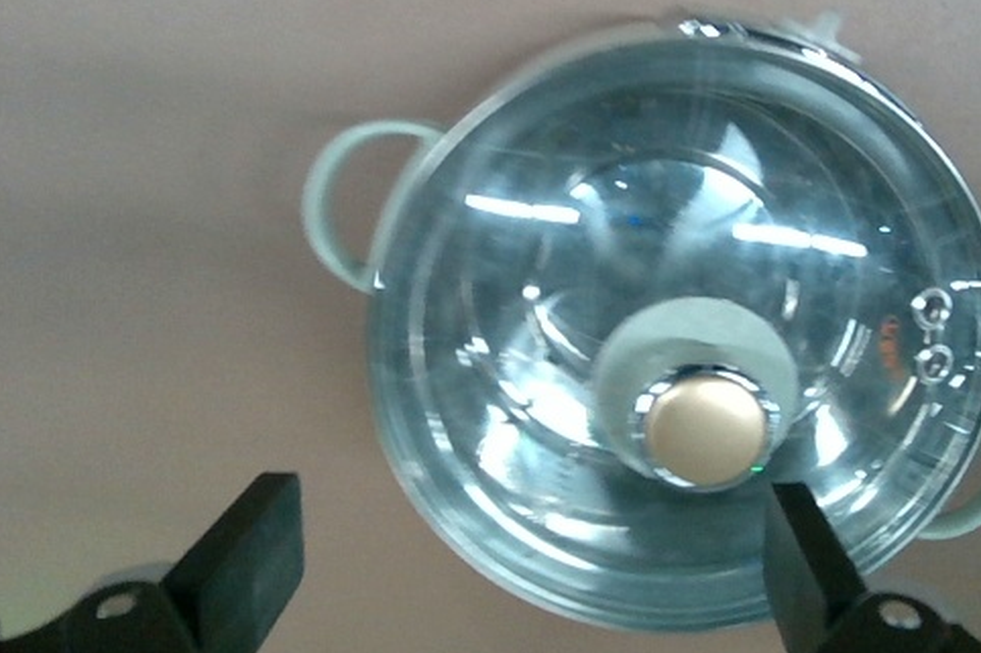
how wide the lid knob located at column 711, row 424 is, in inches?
~1.5 inches
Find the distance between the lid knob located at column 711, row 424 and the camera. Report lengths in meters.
~0.245 meters
